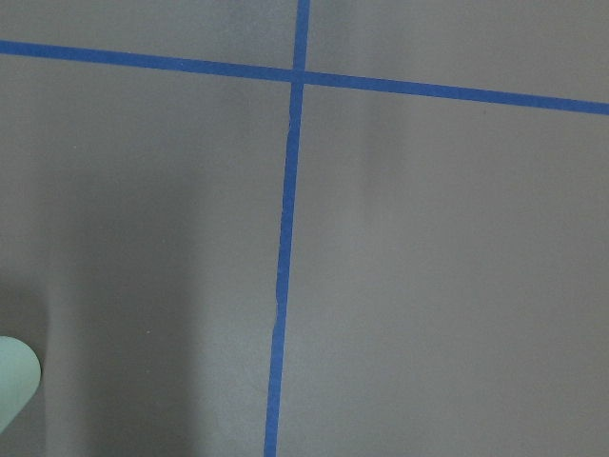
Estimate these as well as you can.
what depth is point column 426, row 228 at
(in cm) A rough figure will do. 37 cm
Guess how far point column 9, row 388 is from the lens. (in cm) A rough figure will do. 29 cm
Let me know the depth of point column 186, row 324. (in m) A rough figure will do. 0.35 m
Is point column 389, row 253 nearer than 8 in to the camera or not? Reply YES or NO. NO
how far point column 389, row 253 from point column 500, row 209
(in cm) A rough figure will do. 10 cm
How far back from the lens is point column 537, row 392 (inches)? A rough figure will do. 15 in
